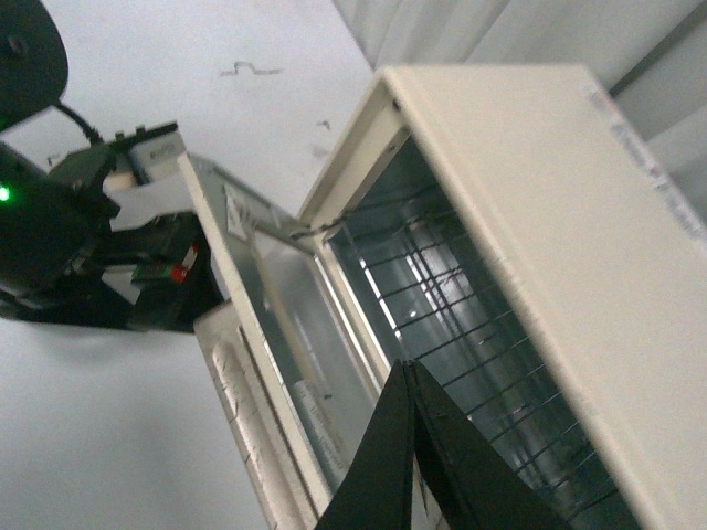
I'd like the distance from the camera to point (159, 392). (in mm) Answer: The camera is 307 millimeters from point (159, 392).
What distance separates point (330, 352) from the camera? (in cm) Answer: Depth: 36.7 centimeters.
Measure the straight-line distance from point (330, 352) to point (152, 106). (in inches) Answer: approx 11.1 inches
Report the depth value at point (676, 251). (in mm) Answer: Around 271 millimeters.
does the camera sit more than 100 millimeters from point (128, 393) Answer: Yep.
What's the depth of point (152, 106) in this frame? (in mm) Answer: Point (152, 106) sits about 409 millimeters away.
